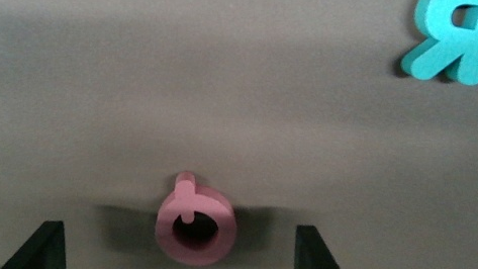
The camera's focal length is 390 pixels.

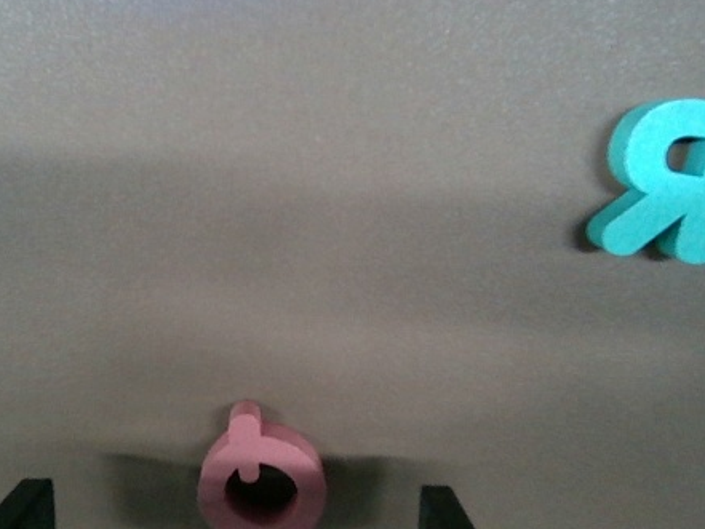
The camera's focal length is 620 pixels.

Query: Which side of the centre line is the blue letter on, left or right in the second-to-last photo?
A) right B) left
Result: A
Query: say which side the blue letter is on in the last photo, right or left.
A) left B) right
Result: B
